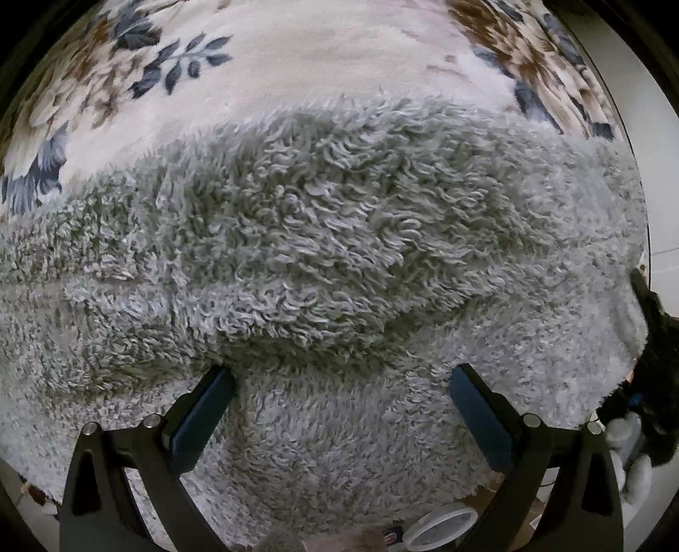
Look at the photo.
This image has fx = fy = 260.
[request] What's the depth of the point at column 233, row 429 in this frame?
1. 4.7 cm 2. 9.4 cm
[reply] 2. 9.4 cm
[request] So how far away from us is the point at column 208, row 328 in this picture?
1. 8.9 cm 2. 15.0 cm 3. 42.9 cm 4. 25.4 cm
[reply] 1. 8.9 cm
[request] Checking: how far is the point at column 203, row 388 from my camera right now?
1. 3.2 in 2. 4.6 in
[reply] 1. 3.2 in
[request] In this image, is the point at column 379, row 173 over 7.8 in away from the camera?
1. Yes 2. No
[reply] 2. No
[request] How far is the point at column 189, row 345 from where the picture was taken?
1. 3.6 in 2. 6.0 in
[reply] 1. 3.6 in
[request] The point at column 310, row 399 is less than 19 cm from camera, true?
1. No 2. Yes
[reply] 2. Yes
